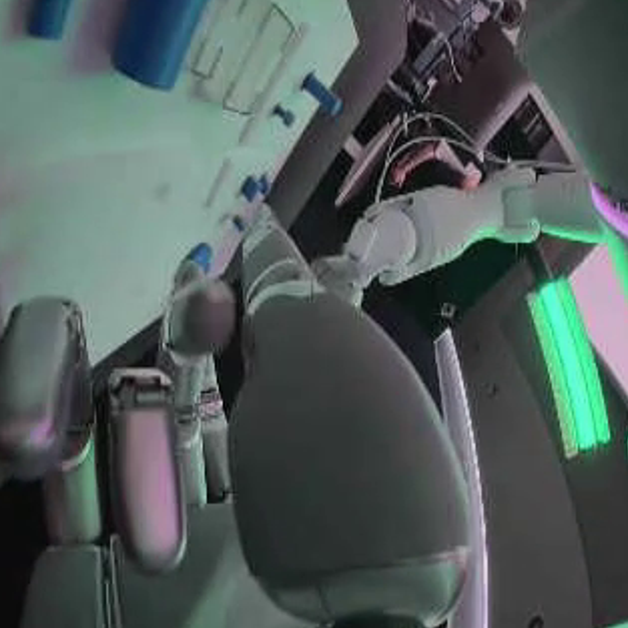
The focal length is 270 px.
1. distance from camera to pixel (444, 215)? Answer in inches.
16.9 inches
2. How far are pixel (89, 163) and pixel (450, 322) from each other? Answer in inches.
125.7 inches
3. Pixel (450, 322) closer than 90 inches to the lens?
No
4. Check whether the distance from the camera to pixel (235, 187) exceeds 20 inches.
No
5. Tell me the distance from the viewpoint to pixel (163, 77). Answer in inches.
3.6 inches
